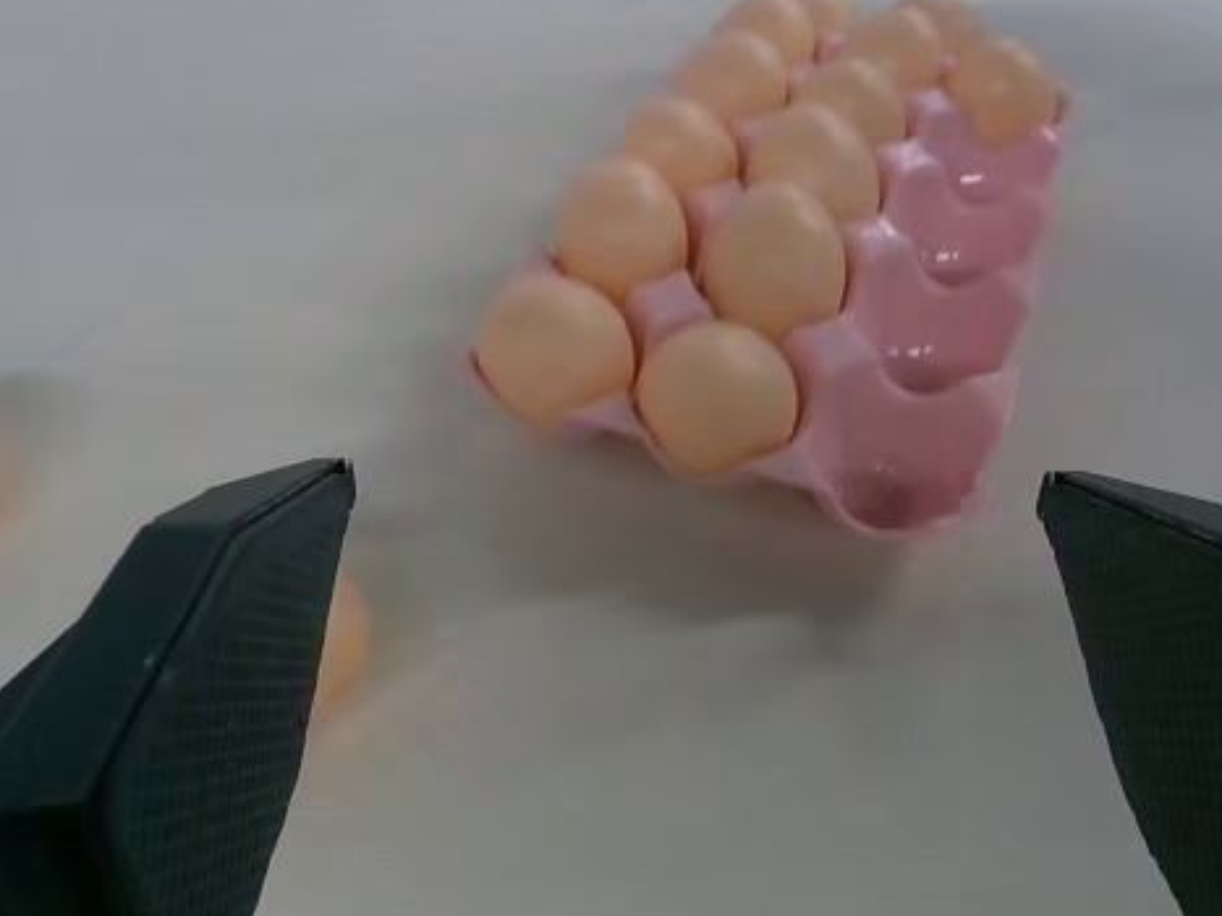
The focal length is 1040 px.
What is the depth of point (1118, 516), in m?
0.090
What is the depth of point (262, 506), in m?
0.082
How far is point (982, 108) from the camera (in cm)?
33.2
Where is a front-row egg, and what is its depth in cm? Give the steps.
Position in the image: (621, 234)
Edge pixels: (556, 255), (676, 197)
Span in the image = sqrt((676 - 556)^2 + (255 - 197)^2) = 133 px
Real span: about 3.6 cm
Distance = focal length * real span / span in the image = 1040 * 3.6 / 133 = 28.2 cm
